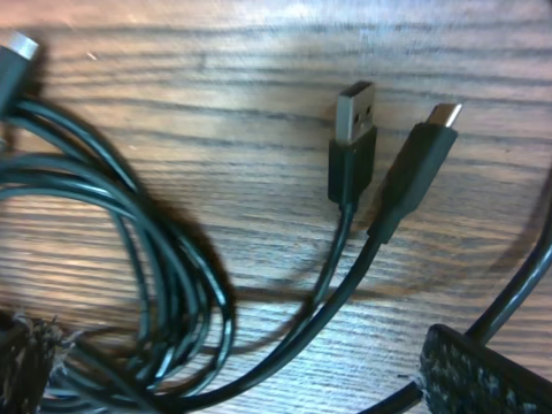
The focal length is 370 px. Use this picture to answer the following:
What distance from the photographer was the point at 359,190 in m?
0.108

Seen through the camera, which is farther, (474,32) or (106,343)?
(106,343)

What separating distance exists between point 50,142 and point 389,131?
0.109 metres

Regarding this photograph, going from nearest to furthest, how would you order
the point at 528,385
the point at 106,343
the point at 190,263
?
the point at 528,385, the point at 190,263, the point at 106,343

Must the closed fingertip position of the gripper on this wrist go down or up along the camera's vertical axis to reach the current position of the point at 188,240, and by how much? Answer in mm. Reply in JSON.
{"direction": "up", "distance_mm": 23}

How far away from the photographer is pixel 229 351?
134mm

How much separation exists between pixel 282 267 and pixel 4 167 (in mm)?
103

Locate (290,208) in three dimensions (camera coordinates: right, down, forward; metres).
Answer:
(0.004, 0.001, 0.120)

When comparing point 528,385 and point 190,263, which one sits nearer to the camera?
point 528,385

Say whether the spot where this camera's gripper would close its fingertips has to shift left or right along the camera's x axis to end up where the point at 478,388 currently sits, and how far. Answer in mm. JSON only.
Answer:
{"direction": "right", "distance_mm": 49}

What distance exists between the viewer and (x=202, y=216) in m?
0.124

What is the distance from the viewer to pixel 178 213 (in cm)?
12.5

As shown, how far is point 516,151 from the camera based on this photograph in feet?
0.351

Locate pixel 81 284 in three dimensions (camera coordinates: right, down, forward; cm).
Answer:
(-7.6, 3.0, 13.9)

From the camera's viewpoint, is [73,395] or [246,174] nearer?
[246,174]

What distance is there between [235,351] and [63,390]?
0.074 m

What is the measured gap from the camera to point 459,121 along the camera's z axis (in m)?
0.107

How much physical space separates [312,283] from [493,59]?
8.2cm

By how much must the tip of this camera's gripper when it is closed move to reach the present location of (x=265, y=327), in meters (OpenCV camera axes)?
(0.005, 0.008, 0.039)

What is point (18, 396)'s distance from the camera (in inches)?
3.05

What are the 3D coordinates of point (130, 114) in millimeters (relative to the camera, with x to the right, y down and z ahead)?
(-48, -30, 118)

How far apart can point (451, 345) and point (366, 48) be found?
0.078 m

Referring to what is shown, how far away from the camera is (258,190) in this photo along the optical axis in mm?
119

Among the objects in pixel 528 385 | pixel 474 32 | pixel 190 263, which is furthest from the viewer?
pixel 190 263

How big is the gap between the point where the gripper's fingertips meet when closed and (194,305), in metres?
0.038

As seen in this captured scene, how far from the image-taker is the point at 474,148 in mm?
108

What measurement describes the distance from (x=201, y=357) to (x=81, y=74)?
0.110 metres
